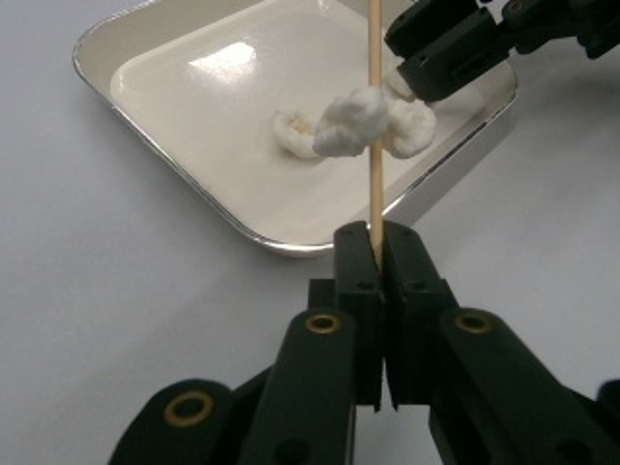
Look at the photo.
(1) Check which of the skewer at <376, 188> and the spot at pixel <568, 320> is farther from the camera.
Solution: The spot at pixel <568, 320>, it's more distant.
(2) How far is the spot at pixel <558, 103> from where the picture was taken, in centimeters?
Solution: Its depth is about 20.3 cm.
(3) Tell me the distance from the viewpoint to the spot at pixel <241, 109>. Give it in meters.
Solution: Depth: 0.184 m.
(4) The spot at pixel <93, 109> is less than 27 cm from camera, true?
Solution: Yes.
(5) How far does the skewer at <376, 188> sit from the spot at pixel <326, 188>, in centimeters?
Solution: approx 7.6 cm
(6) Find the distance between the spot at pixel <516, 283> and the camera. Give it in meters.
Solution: Roughly 0.148 m.
